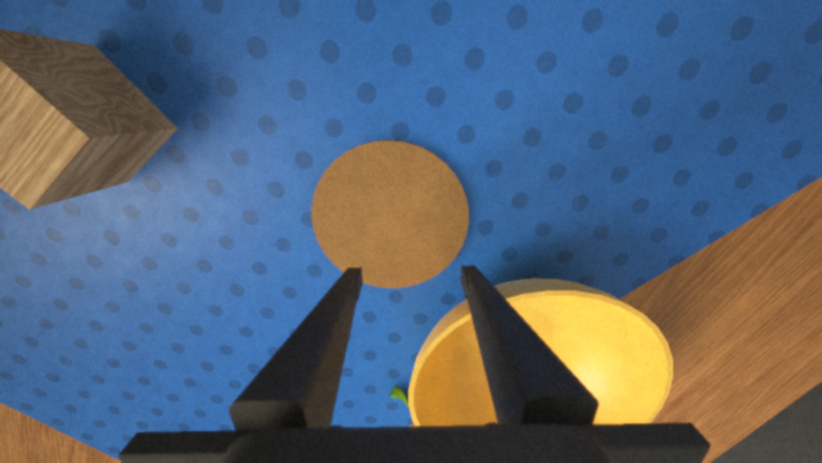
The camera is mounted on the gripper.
How far is the bowl located at 573,332 in front of your fingers, counting only the gripper's forward direction? No need to be exact. Say it as you would aloud. Four centimetres.
To get the tool pointing straight at the surface at 631,189, which way do I go and by how much? No need to be exact. Say it as you would aloud. Fourteen centimetres right, three centimetres up.
How far ahead, along the approach direction, is the coaster located at 391,214 from the gripper fingers? No need to be exact. Say it as you would aloud. Five centimetres.
How far should the end effector advance along its axis to be level with the surface at 631,189? No need to be exact. Say it as you would aloud. Five centimetres.
How far to the left or right of where the gripper is pointing is the bowl located at 573,332? No need to be exact. Say it as you would aloud. Twelve centimetres right.
Along the approach axis only, how far from the fingertips to the surface at 790,281? No need to be exact. Say it as you would aloud. Five centimetres.
